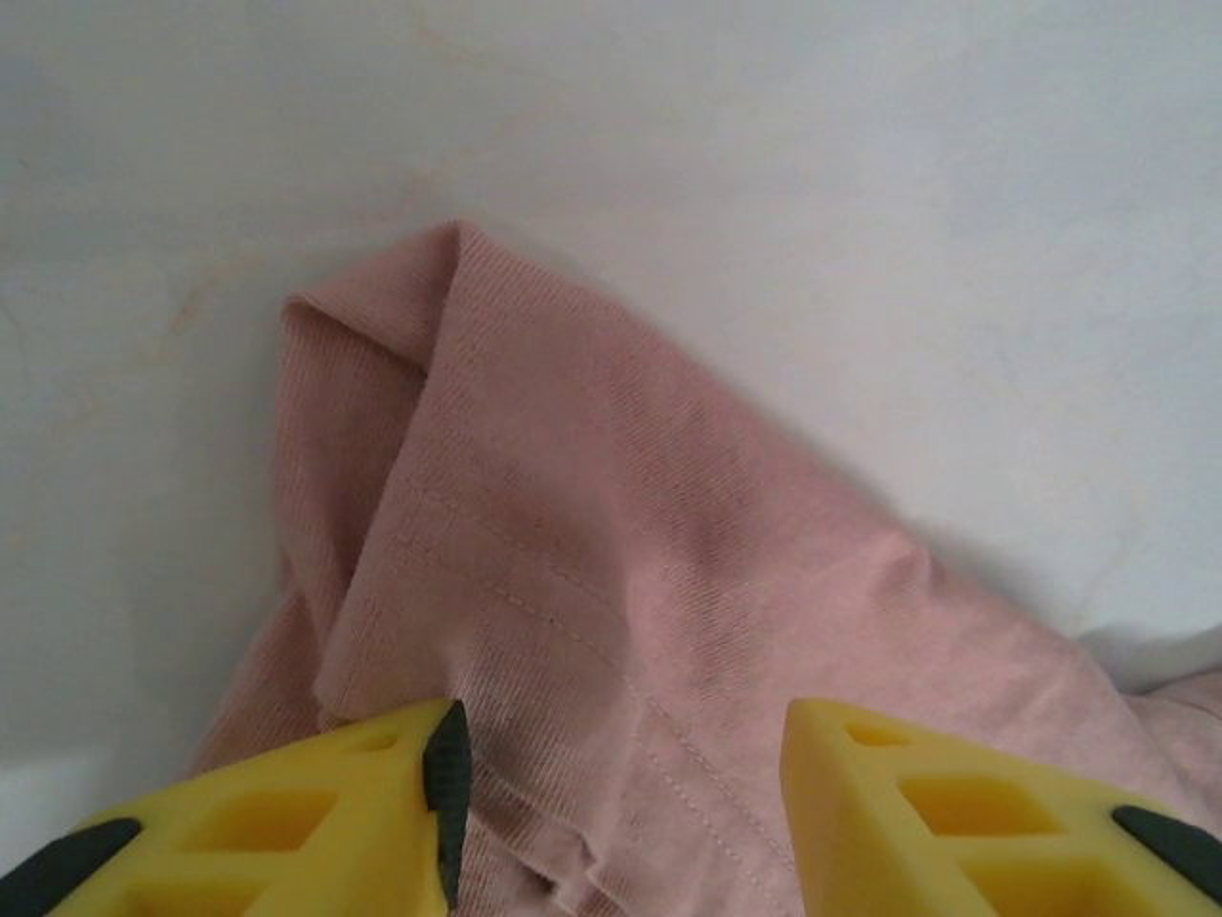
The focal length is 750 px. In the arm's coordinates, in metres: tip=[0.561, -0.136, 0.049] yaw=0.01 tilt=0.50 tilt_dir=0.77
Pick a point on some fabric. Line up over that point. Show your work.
Fabric: pixel (541, 526)
Going straight down, the gripper lands at: (605, 714)
Offset right in the image ≈ -0.007 m
Offset up in the image ≈ 0.026 m
Image right, in the arm's axes = (cos(yaw), sin(yaw)) = (cos(0.01), sin(0.01)) = (1.000, 0.010)
Image up, in the arm's axes = (-sin(yaw), cos(yaw)) = (-0.010, 1.000)
Move = offset right * image right + offset up * image up = -0.007 * (1.000, 0.010) + 0.026 * (-0.010, 1.000) = (-0.007, 0.026) m
Target = tip + move = (0.561, -0.136) + (-0.007, 0.026) = (0.554, -0.110) m
Length of the move = sqrt((-0.007)^2 + 0.026^2) = 0.027 m
Already lined up (within 0.02 m)? 0.027 >= 0.02, so no
